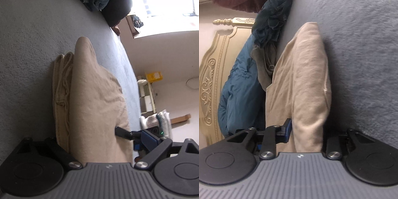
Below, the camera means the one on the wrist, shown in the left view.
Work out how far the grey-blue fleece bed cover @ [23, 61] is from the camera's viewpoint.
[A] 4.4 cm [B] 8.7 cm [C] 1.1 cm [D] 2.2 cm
B
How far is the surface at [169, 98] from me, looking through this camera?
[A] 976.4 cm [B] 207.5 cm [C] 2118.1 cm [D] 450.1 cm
B
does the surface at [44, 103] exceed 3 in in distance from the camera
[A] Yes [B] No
A
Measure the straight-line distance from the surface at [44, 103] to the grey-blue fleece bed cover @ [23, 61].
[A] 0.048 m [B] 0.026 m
A
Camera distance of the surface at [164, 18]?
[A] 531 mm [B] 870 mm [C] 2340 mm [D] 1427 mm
D
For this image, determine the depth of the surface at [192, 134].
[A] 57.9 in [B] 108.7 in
A
